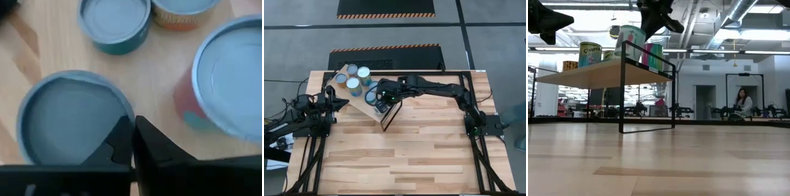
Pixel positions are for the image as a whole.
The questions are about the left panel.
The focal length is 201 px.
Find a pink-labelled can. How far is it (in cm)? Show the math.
Pixel: (244, 84)
Endpoints: (238, 18), (238, 137)
Apparent span = 137 - 18 = 119 px
Actual span ≈ 5.5 cm
Depth = focal length * actual span / apparent span = 201 * 5.5 / 119 = 9.3 cm
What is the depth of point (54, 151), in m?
0.119
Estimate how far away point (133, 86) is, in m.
0.179
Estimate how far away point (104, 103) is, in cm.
11.6
